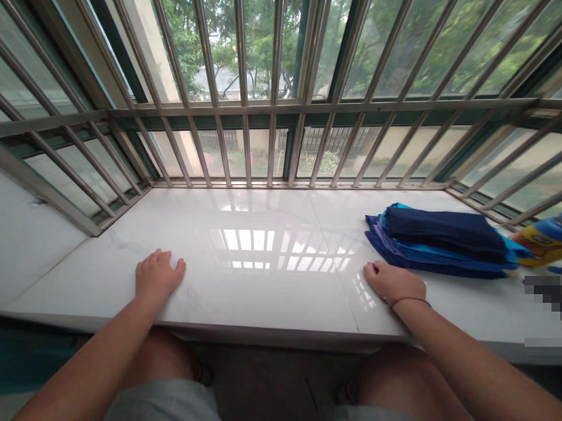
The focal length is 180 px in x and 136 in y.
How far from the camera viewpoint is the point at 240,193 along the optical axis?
0.910m

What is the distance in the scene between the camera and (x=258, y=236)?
1.305 m

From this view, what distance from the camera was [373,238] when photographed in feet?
2.127

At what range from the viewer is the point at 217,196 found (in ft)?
2.988

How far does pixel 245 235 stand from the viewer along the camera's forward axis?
4.281 ft

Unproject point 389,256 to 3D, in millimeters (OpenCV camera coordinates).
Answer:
(299, 171, 583)

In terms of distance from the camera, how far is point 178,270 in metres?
0.468

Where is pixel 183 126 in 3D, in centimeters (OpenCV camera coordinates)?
(-38.8, -44.2, 65.1)

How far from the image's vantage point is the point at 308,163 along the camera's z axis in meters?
4.552

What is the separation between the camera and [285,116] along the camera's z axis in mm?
677

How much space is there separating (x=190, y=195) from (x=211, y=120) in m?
0.473

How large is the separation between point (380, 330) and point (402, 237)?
286 mm

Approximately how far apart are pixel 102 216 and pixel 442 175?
1.540m

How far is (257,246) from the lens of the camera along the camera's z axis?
1422 millimetres

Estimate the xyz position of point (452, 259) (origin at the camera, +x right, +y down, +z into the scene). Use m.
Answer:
(0.416, 0.160, 0.535)
